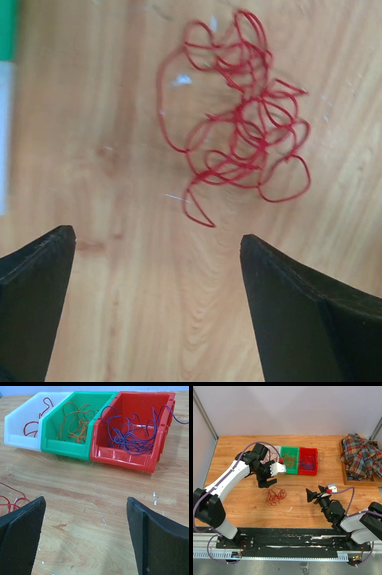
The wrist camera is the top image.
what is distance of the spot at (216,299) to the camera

Its depth is about 32.5 cm.

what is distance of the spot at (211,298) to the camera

Its depth is about 32.5 cm.

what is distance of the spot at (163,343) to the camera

Its depth is about 34.9 cm.

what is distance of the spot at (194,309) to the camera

Its depth is about 33.1 cm.

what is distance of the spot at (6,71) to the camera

Its depth is about 22.1 cm.

